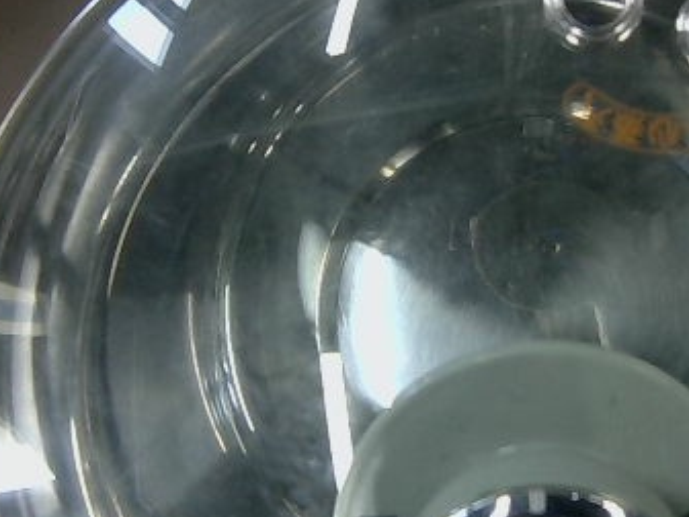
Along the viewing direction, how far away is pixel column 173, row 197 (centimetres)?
23.8 centimetres

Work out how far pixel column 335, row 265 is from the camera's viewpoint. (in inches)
11.0 inches

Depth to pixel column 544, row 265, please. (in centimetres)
27.4 centimetres

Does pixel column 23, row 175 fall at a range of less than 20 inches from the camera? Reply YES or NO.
YES

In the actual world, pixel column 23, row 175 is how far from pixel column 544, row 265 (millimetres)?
144 millimetres

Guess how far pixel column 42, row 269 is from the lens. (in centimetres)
21.4 centimetres

